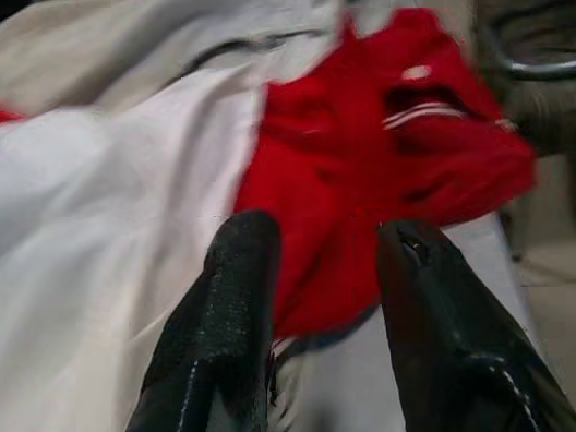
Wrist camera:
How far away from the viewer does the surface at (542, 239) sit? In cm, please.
88.2 cm
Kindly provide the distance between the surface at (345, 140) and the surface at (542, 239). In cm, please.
84.6 cm
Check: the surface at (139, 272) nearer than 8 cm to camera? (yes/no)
No
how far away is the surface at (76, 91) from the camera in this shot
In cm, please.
28.5 cm
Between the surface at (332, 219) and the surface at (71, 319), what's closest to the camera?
The surface at (71, 319)
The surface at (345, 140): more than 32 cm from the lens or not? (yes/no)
No
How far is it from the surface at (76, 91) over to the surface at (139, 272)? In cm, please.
18.7 cm
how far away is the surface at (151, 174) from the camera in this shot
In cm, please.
19.1 cm
